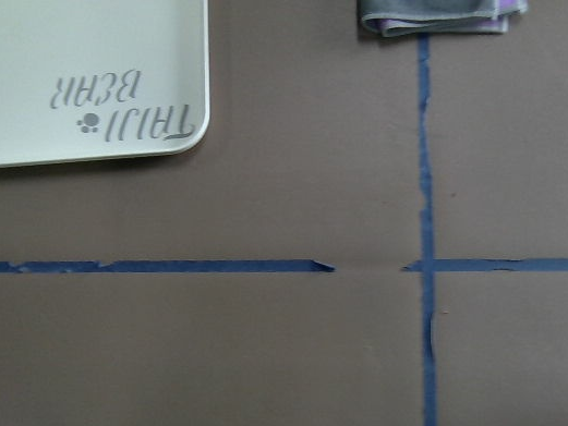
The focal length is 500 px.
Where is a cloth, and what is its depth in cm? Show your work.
Position in the image: (383, 16)
Endpoints: (360, 18), (508, 18)
Span in pixels = 508 - 360 = 148 px
Real span ≈ 12.6 cm
Distance = focal length * real span / span in pixels = 500 * 12.6 / 148 = 42.6 cm
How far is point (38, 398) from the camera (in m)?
0.409
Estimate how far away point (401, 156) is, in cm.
41.7
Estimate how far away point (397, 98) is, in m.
0.426
